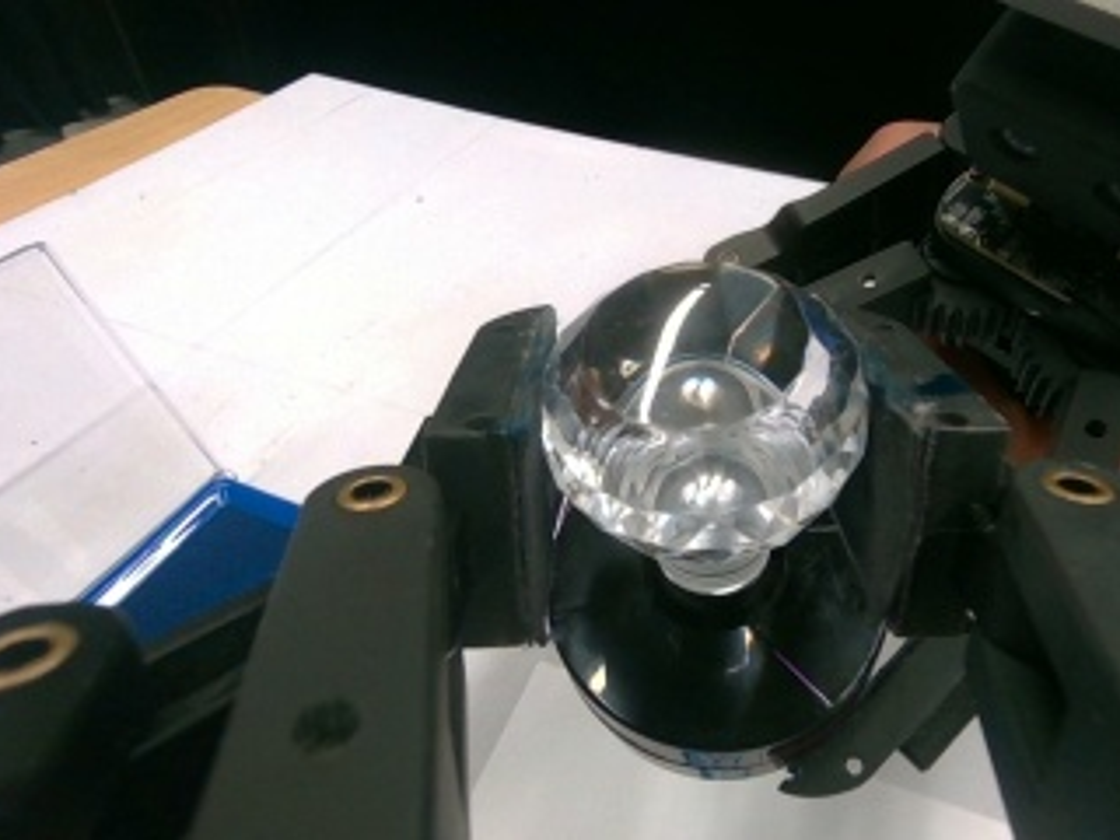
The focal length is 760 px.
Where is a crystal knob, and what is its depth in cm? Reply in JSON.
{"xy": [705, 393], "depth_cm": 8.3}
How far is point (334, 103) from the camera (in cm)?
50.8
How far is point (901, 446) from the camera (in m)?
0.09
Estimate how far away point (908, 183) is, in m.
0.16
